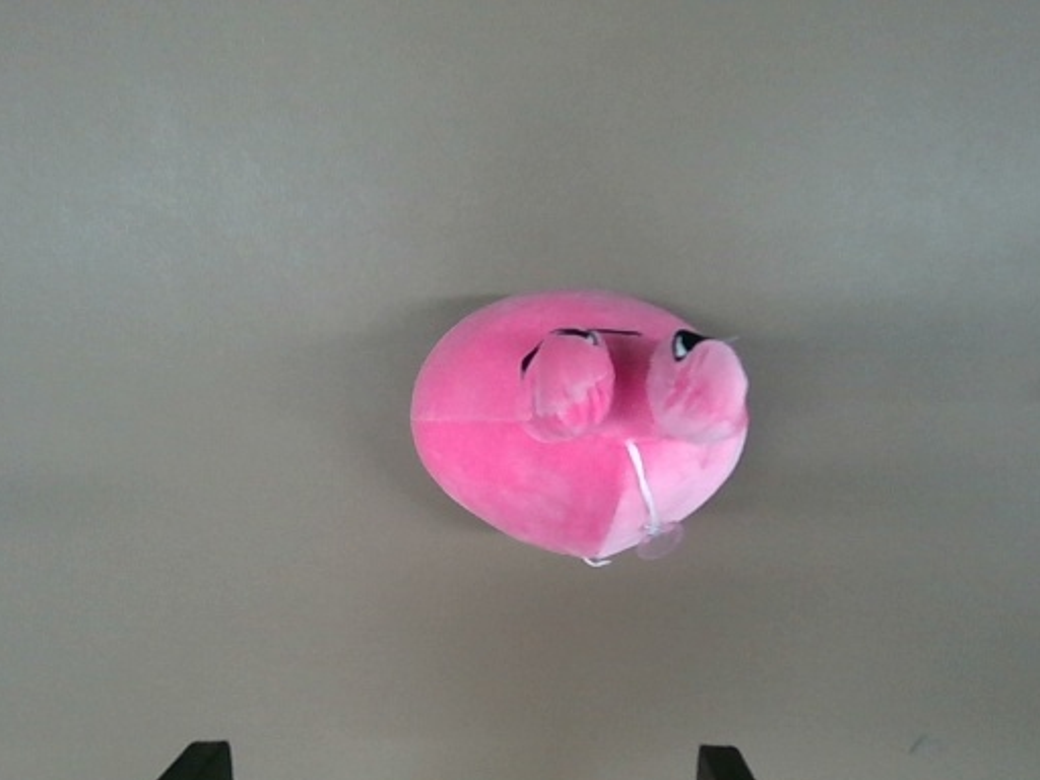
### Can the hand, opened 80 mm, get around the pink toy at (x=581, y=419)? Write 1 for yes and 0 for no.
0

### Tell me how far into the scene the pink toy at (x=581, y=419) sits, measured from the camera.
around 335 mm

